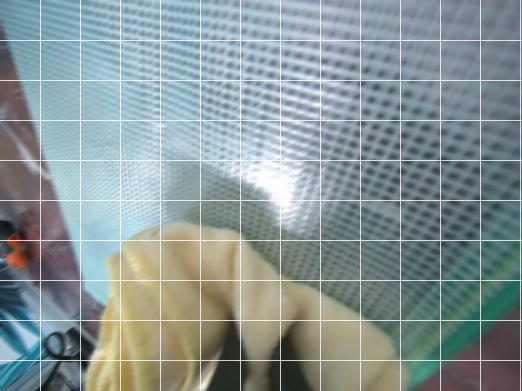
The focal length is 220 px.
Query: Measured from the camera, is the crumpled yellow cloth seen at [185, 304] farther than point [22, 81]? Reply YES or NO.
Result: NO
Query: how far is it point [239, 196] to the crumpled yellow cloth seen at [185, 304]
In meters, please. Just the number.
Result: 0.041
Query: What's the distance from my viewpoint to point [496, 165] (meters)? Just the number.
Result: 0.052
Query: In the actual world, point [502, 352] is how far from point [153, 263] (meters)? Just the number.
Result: 0.114
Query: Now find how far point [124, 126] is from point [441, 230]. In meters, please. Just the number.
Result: 0.127
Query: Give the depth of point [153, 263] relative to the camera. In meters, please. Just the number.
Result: 0.079
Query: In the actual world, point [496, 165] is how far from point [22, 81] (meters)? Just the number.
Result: 0.222
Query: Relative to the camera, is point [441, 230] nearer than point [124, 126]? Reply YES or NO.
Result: YES
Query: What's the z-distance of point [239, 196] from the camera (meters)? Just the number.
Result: 0.087
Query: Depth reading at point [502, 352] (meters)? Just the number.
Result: 0.068
